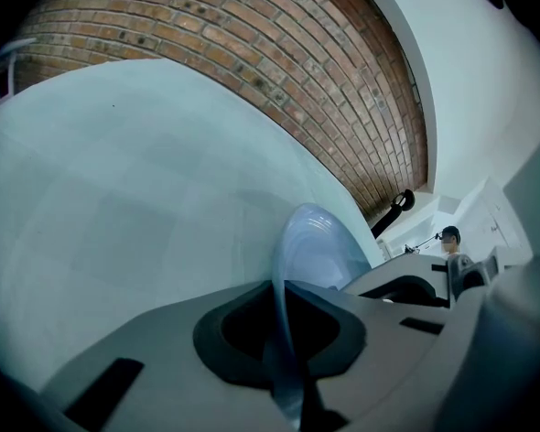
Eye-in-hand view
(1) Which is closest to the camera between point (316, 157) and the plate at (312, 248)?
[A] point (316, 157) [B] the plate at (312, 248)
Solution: B
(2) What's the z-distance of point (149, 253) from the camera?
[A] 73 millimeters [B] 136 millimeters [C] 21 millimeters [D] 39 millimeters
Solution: A
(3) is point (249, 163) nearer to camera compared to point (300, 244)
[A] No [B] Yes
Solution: A
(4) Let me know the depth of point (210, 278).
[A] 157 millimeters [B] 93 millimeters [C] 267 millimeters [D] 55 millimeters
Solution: B
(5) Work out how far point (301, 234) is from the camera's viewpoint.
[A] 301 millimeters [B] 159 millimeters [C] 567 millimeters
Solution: B
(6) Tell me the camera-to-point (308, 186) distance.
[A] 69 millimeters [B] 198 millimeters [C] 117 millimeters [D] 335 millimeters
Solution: D
